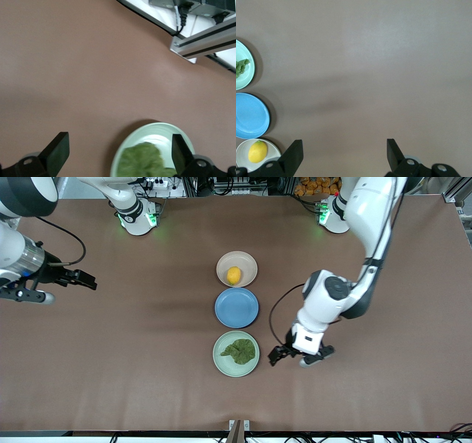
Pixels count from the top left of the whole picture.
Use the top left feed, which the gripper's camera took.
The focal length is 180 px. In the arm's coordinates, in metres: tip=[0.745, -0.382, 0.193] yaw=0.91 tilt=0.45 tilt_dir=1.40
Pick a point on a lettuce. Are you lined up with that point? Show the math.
Lettuce: pixel (141, 164)
Spot straight below the gripper: (88, 119)
Gap right in the image ~ 0.108 m
Gap up in the image ~ -0.098 m
Image right, in the arm's axes = (cos(yaw), sin(yaw)) = (cos(0.91), sin(0.91)) = (0.614, 0.790)
Image up, in the arm's axes = (-sin(yaw), cos(yaw)) = (-0.790, 0.614)
Move = gap right * image right + gap up * image up = 0.108 * (0.614, 0.790) + (-0.098) * (-0.790, 0.614) = (0.144, 0.025) m
New position = tip + move = (0.745, -0.382) + (0.144, 0.025) = (0.889, -0.357) m
Distance to move = sqrt(0.144**2 + 0.025**2) = 0.146 m
Lined up (within 0.02 m)? 0.146 >= 0.02, so no
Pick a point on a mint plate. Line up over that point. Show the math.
Mint plate: pixel (162, 133)
Spot straight below the gripper: (88, 119)
Gap right in the image ~ 0.160 m
Gap up in the image ~ -0.039 m
Image right, in the arm's axes = (cos(yaw), sin(yaw)) = (cos(0.91), sin(0.91)) = (0.614, 0.790)
Image up, in the arm's axes = (-sin(yaw), cos(yaw)) = (-0.790, 0.614)
Move = gap right * image right + gap up * image up = 0.160 * (0.614, 0.790) + (-0.039) * (-0.790, 0.614) = (0.129, 0.102) m
New position = tip + move = (0.745, -0.382) + (0.129, 0.102) = (0.874, -0.280) m
Distance to move = sqrt(0.129**2 + 0.102**2) = 0.164 m
Lined up before the move (within 0.02 m)? 0.164 >= 0.02, so no
